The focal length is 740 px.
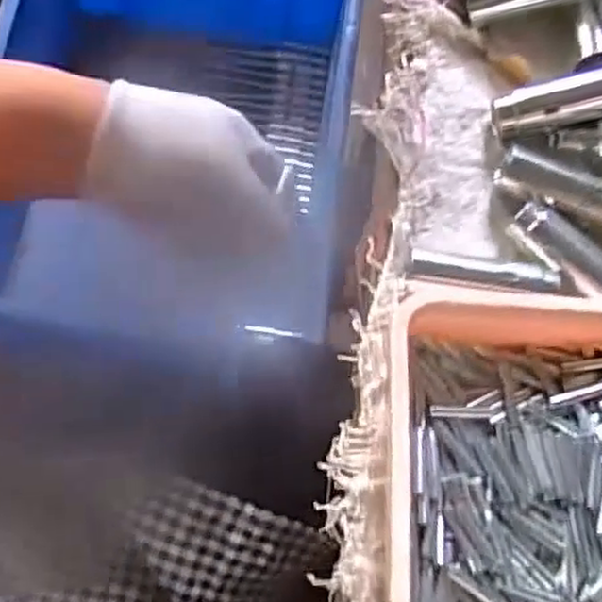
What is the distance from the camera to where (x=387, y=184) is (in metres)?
0.373

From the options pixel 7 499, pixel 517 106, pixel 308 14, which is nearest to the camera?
pixel 517 106

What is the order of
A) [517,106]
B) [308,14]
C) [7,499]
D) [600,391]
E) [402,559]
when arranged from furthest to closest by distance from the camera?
[308,14]
[7,499]
[517,106]
[600,391]
[402,559]

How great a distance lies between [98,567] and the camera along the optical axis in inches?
16.34

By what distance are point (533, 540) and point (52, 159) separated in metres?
0.275

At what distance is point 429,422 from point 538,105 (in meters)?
0.170

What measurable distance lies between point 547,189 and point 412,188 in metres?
0.064

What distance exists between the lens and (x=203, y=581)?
420 millimetres

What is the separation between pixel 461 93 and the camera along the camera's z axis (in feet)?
1.300

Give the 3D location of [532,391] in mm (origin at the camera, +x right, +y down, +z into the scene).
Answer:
(101, 40, 330)

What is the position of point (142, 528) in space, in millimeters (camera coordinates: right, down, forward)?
(-90, 129, 410)

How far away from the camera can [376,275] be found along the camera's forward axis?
1.159 ft

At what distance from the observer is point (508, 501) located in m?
0.311

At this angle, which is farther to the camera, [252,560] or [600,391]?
[252,560]

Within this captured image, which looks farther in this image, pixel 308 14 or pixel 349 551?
pixel 308 14

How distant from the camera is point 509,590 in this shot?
0.980 feet

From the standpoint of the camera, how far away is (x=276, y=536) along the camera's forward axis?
43.2 cm

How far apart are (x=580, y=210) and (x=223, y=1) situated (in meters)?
0.503

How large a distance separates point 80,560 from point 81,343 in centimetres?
25.5

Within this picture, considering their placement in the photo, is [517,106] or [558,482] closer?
[558,482]

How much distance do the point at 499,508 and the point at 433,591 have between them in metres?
0.046

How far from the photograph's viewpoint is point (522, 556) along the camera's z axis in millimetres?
306

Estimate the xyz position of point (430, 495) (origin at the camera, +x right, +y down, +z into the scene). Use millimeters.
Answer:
(52, 79, 301)
